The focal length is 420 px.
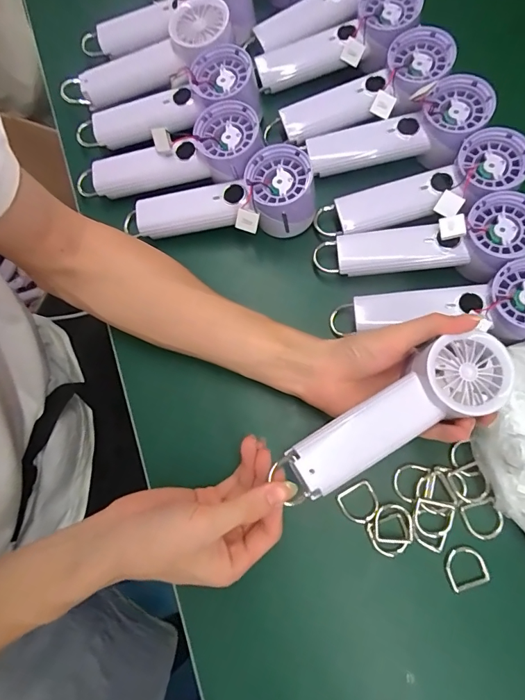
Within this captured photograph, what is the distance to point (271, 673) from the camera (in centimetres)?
37.1

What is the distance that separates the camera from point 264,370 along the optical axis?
1.168 feet

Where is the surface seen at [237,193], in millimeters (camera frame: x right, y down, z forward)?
(-24, -146, 389)

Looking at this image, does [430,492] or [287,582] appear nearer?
[430,492]

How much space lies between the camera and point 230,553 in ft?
0.961

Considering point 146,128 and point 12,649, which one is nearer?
point 146,128

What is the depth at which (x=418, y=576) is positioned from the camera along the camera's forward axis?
1.285 ft

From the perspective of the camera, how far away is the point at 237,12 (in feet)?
1.434

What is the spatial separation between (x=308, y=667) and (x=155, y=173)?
1.580 feet

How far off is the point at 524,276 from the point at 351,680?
38.0cm

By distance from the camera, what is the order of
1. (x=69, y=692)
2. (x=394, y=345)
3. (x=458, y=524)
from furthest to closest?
(x=69, y=692) > (x=458, y=524) > (x=394, y=345)

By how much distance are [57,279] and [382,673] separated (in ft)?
1.436

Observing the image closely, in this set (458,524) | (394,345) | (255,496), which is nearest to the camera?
(255,496)

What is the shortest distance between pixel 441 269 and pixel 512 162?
110mm

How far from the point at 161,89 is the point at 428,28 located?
26.6 centimetres

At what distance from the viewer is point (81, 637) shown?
587 mm

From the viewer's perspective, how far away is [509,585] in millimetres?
370

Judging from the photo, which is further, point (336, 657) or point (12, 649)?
point (12, 649)

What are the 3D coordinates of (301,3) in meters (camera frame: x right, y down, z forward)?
(0.042, -0.373, 0.450)

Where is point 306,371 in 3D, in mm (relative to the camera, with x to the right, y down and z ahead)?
(36, 17, 343)

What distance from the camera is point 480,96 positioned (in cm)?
38.8

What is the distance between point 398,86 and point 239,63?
0.504ft

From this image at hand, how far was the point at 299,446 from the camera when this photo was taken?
0.305 meters
